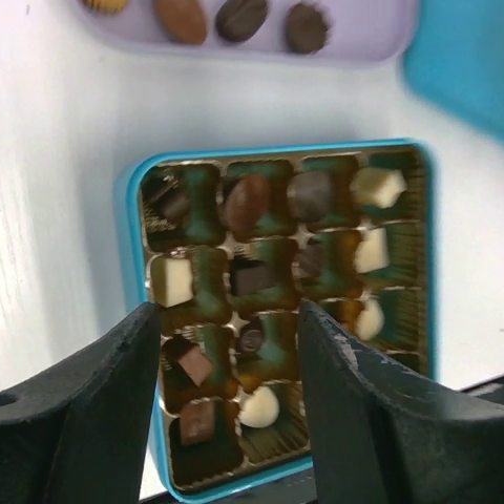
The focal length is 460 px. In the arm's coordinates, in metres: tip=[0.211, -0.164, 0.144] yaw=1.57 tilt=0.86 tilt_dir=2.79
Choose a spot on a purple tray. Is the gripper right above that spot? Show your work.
Purple tray: pixel (373, 23)
Going straight down, the gripper lands at: (162, 275)
Error right in the picture ~ 0.152 m
Error up in the picture ~ 0.158 m
Picture right, in the arm's axes = (cos(yaw), sin(yaw)) = (cos(1.57), sin(1.57)) = (0.001, 1.000)
Picture up, in the arm's axes = (-sin(yaw), cos(yaw)) = (-1.000, 0.001)
Move = error right * picture right + error up * picture up = 0.152 * (0.001, 1.000) + 0.158 * (-1.000, 0.001) = (-0.158, 0.152) m
Target = tip + move = (0.211, -0.164) + (-0.158, 0.152) = (0.053, -0.012) m
Distance to move = sqrt((-0.158)**2 + 0.152**2) = 0.219 m
Lined up (within 0.02 m)? 0.219 >= 0.02, so no
